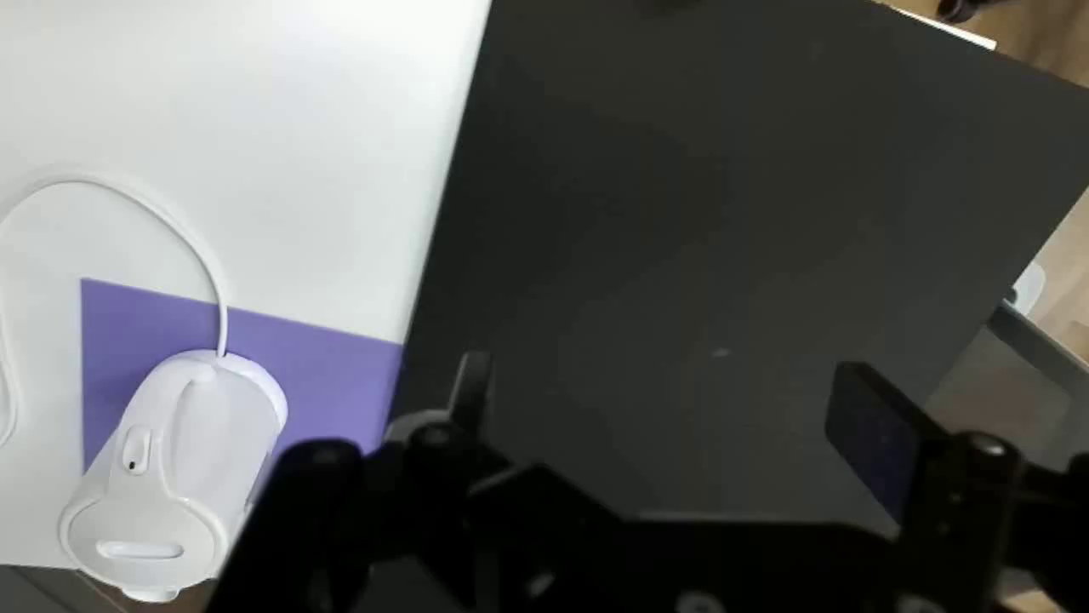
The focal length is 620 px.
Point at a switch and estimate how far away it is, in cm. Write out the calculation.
Location: (138, 439)
Endpoints: (133, 474), (138, 426)
Apparent span = √((138 − 133)² + (474 − 426)²) = 48 px
Physical span ≈ 3.6 cm
Depth = focal length × physical span ÷ apparent span = 620 × 3.6 ÷ 48 = 46.5 cm
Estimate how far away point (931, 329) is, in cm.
70.6
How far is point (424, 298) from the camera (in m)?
0.607
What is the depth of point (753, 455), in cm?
77.5
